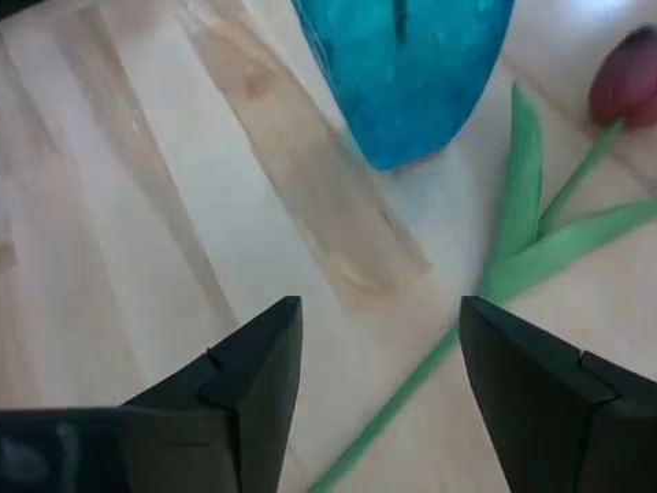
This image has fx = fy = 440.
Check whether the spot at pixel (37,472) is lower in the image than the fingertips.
yes

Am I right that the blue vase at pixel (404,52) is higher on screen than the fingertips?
yes

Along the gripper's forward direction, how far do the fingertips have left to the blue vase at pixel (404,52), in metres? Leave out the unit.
0.060

